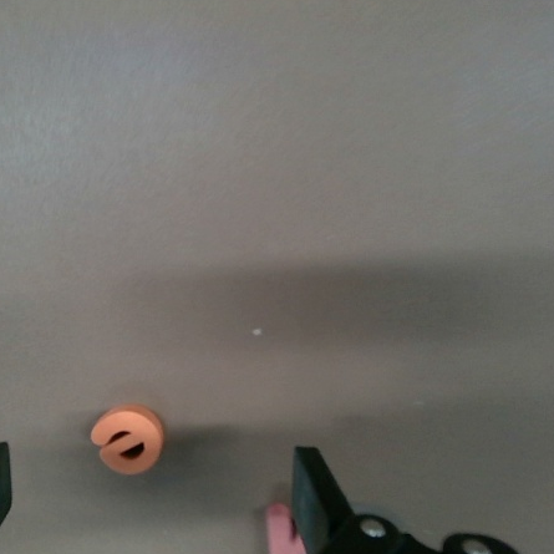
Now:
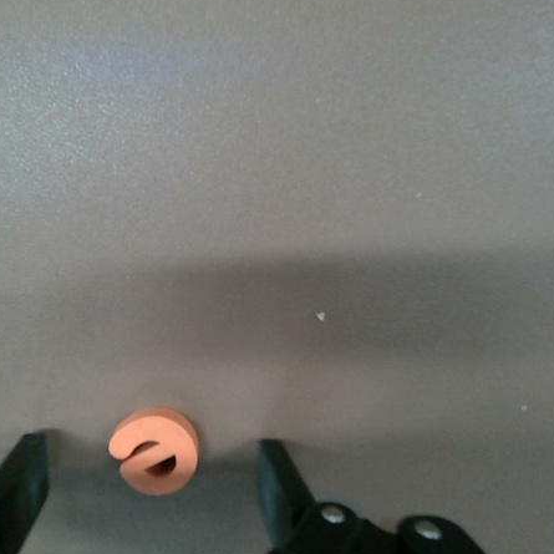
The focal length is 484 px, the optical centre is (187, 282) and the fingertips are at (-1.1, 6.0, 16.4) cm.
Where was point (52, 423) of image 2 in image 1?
[41, 414]
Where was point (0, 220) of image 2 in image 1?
out of view
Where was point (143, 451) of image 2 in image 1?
[118, 439]
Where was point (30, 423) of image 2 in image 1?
[19, 415]
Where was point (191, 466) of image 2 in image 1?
[156, 450]
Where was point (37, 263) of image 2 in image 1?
[32, 268]
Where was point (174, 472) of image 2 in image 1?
[143, 455]
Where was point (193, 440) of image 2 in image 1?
[158, 430]
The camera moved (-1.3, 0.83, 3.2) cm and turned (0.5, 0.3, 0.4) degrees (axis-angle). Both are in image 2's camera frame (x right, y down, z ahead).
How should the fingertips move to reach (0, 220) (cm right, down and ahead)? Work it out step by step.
In image 1: out of view, so can't triangulate
Depth ≈ 14.6 cm
Right of the camera = (x − centre x) × depth ÷ focal length = (0 − 187) × 14.6 ÷ 484 = -5.6 cm
Down from the camera = (y − centre y) × depth ÷ focal length = (220 − 282) × 14.6 ÷ 484 = -1.9 cm
Offset = (right, down, depth) − fingertips = (-5.6, -1.9, 14.6) − (-1.1, 6.0, 16.4) = (-4.5, -7.9, -1.8) cm
Is that point where the fingertips would close? no
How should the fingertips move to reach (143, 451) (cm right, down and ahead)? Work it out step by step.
In image 1: (118, 439)
Lens distortion: small
Corrected for the turn = (118, 439) rotated by (-0.5, -0.3, -0.4) degrees = (116, 444)
Parallax in x = 116 − 143 = -27 px
Pixels from centre = 116 − 187 = -71 px
Depth = (focal length × move right − pixels from centre × move ahead) ÷ parallax = (484 × (-1.3) − (-71) × 3.2) ÷ (-27) = (-629.2 − (-227.2)) ÷ (-27) = -402 ÷ (-27) = 14.9 cm
Right of the camera = (x − centre x) × depth ÷ focal length = (143 − 187) × 14.9 ÷ 484 = -1.4 cm
Down from the camera = (y − centre y) × depth ÷ focal length = (451 − 282) × 14.9 ÷ 484 = 5.2 cm
Offset = (right, down, depth) − fingertips = (-1.4, 5.2, 14.9) − (-1.1, 6.0, 16.4) = (-0.3, -0.8, -1.5) cm
Is that point where the fingertips would close? yes
